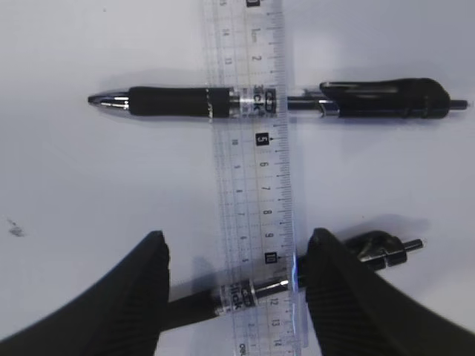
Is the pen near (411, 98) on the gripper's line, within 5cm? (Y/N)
N
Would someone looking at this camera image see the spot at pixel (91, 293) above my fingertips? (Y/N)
N
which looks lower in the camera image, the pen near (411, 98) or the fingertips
the fingertips
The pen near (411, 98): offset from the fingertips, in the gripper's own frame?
right by 6.9cm, up by 3.8cm, forward by 3.7cm
